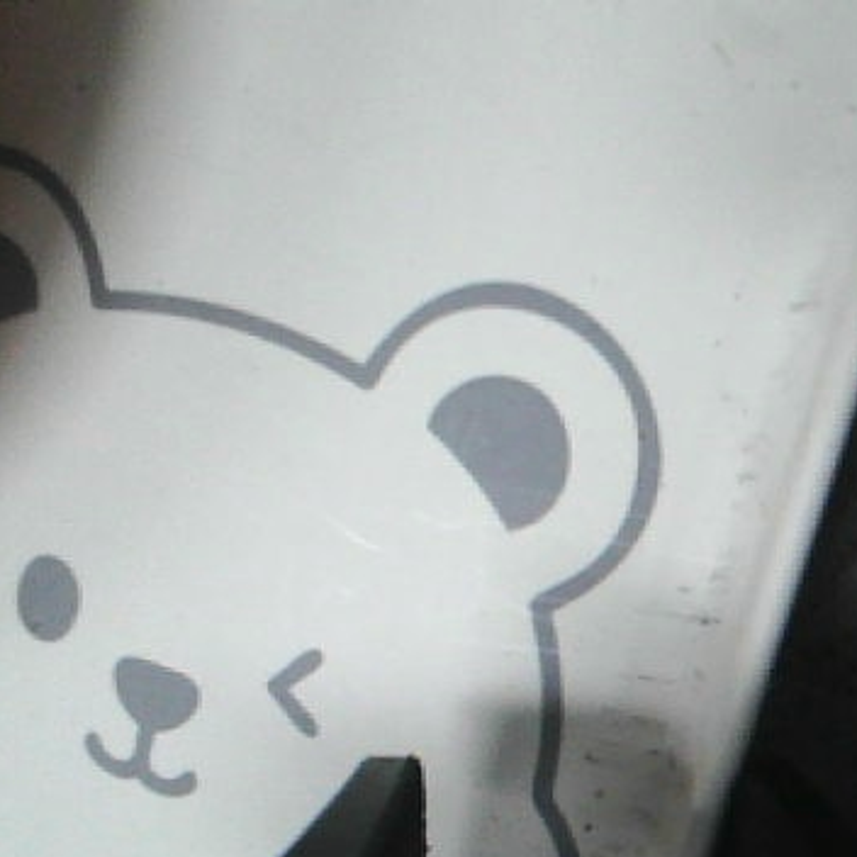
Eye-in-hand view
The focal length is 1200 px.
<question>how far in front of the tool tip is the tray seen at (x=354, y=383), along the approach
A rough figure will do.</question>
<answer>3 cm</answer>
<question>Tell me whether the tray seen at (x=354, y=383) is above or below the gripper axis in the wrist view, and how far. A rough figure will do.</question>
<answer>4 cm up</answer>
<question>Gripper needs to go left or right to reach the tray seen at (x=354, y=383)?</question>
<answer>Left</answer>
